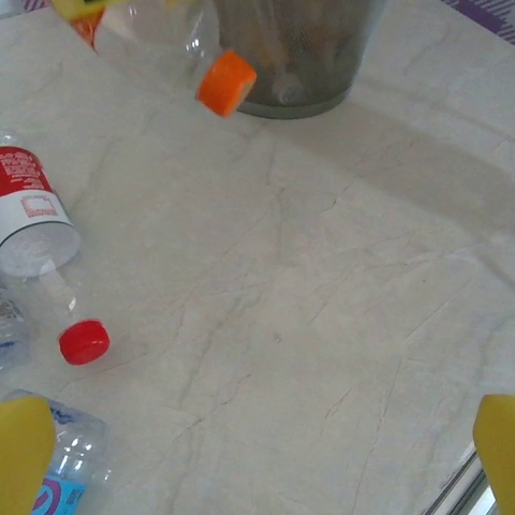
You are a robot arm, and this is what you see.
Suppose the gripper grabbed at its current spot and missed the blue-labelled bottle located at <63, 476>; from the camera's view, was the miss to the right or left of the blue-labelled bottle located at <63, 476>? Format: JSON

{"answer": "right"}

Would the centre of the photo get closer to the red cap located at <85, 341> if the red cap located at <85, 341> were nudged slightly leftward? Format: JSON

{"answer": "no"}

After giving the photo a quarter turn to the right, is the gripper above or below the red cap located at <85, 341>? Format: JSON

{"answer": "below"}

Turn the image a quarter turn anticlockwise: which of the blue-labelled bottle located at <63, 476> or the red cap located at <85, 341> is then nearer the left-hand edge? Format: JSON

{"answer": "the red cap"}

